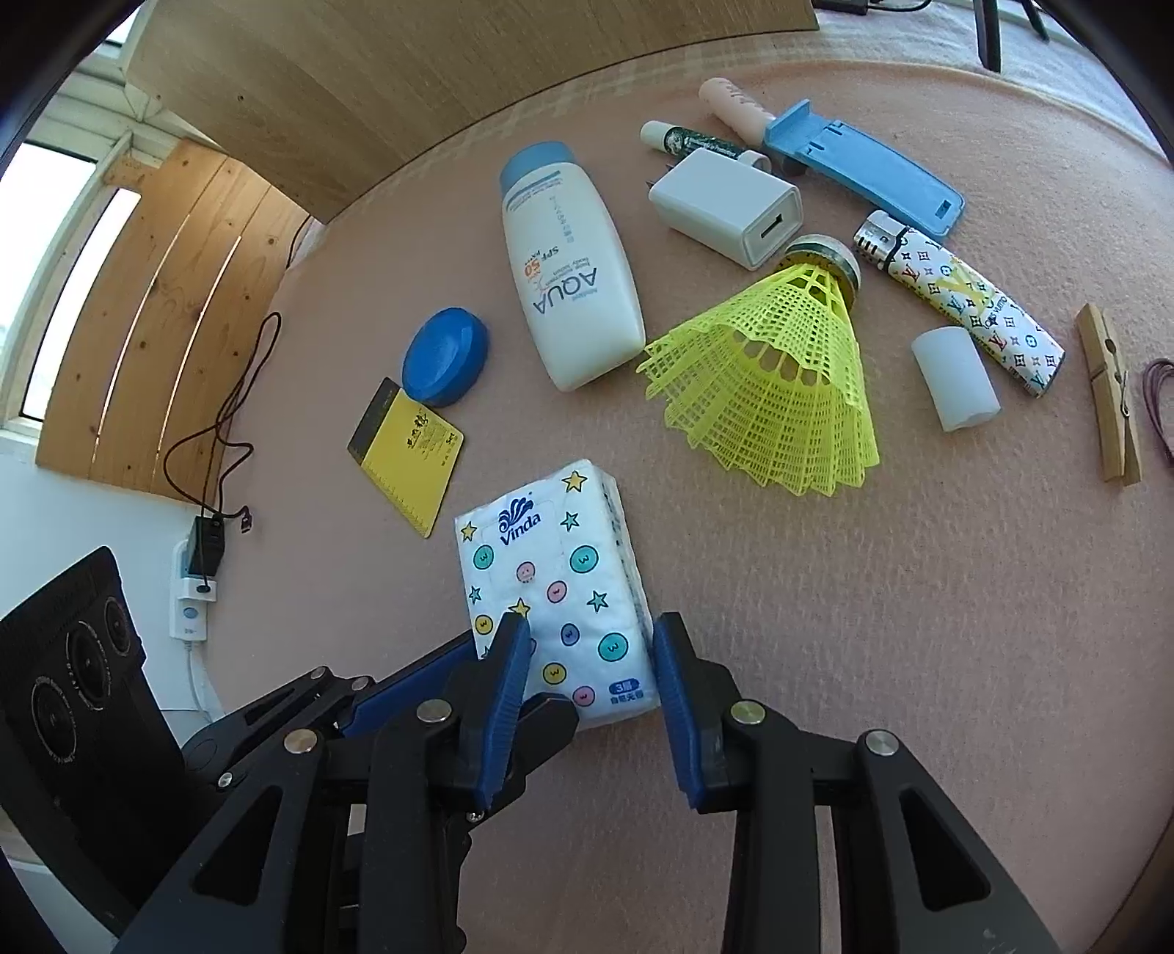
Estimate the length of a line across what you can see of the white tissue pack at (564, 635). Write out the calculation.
Real span ≈ 7.2 cm
Endpoints: (526, 485), (588, 726)
Apparent span = sqrt((588 - 526)^2 + (726 - 485)^2) = 249 px
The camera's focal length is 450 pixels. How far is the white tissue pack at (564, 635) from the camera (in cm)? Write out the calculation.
Depth = focal length * real span / apparent span = 450 * 7.2 / 249 = 13.0 cm
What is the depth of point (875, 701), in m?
0.100
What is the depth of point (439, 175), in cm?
27.3
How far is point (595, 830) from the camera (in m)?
0.133
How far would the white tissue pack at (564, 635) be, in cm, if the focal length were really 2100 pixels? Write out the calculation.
Depth = focal length * real span / apparent span = 2100 * 7.2 / 249 = 60.7 cm
